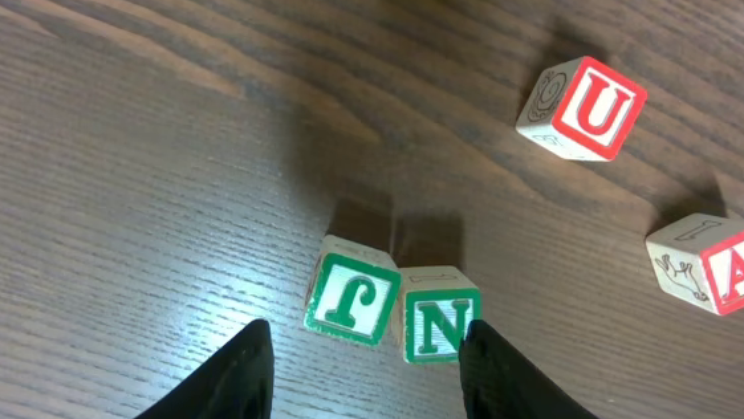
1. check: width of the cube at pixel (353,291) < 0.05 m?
Yes.
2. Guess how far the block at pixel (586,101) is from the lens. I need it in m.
0.160 m.
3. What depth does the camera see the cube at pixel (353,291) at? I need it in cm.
15.8 cm.
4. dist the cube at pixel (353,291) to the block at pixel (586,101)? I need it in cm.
11.2 cm.
